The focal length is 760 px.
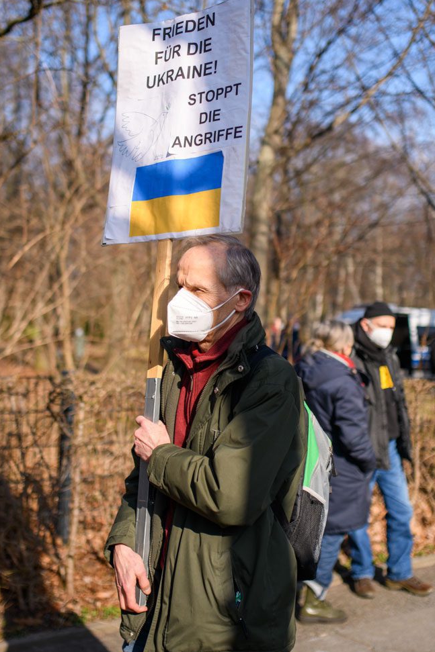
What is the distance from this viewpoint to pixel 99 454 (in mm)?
4990

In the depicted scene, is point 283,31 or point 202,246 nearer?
point 202,246

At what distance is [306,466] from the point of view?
7.71ft

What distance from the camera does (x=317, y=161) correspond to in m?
14.7

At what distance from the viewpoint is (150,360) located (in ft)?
8.24

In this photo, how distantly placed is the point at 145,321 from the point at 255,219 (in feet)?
6.39

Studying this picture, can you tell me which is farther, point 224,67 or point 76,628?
point 76,628

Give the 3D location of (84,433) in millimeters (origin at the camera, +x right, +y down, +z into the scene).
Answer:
(-853, 689, 4829)

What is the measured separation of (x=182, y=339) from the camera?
2353 millimetres

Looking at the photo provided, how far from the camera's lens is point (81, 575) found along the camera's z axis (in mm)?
5126

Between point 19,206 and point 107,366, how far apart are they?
166 inches

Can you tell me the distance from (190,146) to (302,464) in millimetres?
1140

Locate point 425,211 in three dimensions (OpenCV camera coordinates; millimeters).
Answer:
(4064, -2225, 14802)

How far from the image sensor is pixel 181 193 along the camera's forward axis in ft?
8.56

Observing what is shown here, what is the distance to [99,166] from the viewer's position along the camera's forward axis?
9.82 meters

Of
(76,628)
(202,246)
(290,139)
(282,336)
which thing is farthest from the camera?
(290,139)

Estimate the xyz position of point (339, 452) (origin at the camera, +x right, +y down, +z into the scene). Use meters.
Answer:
(0.78, 0.81, 4.81)

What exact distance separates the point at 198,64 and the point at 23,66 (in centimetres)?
858

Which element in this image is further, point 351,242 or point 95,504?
point 351,242

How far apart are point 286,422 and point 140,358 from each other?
24.4ft

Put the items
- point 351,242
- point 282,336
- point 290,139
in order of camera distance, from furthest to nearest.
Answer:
point 290,139 > point 351,242 > point 282,336

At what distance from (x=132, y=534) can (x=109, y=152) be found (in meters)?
9.19

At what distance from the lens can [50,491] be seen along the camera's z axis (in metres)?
4.80
